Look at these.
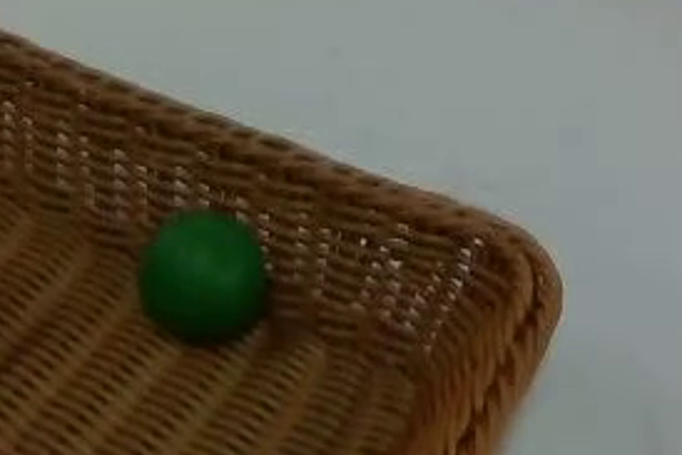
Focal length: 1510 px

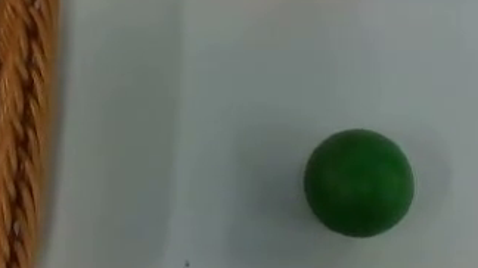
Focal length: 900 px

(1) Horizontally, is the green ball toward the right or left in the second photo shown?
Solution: right
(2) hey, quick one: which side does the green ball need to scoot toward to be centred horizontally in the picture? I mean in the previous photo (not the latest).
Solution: right
